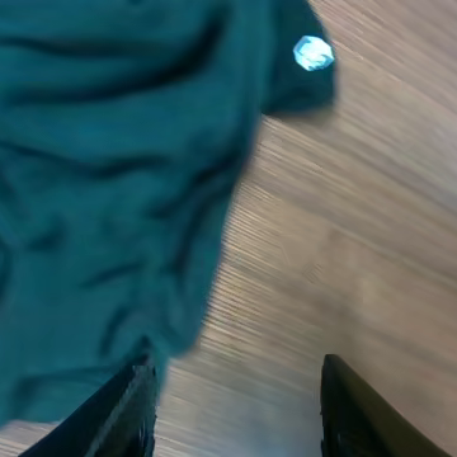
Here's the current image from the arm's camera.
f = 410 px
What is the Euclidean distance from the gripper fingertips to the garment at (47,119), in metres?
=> 0.124 meters
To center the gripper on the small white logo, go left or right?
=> right
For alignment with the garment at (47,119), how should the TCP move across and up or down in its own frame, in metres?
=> 0.075 meters to the left, 0.040 meters up
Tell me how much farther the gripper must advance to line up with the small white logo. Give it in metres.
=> 0.190 meters
